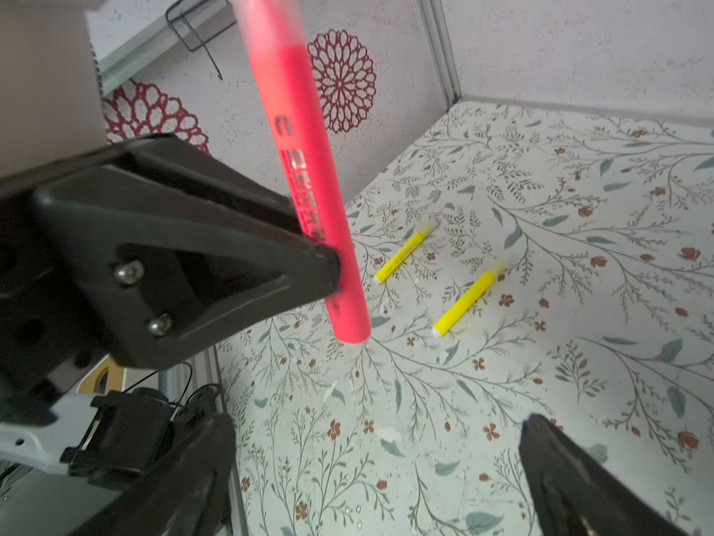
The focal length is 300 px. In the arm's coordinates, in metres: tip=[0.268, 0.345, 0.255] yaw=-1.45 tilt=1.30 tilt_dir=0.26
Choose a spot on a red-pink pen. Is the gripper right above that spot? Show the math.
Red-pink pen: pixel (311, 185)
Where the gripper would land: (504, 525)
Offset right in the picture ≈ 0.008 m (measured in the arm's xy plane; from this camera angle, the point appears left of the landing spot)
Offset up in the picture ≈ 0.044 m
Picture right, in the arm's axes = (cos(yaw), sin(yaw)) = (cos(-1.45), sin(-1.45)) = (0.121, -0.993)
Picture up, in the arm's axes = (-sin(yaw), cos(yaw)) = (0.993, 0.121)
Move = offset right × picture right + offset up × picture up = 0.008 × (0.121, -0.993) + 0.044 × (0.993, 0.121) = (0.045, -0.003) m
Target = tip + move = (0.268, 0.345) + (0.045, -0.003) = (0.313, 0.342) m
Length of the move = √(0.045² + (-0.003)²) = 0.045 m
Lined up (within 0.02 m)? 0.045 ≥ 0.02, so no
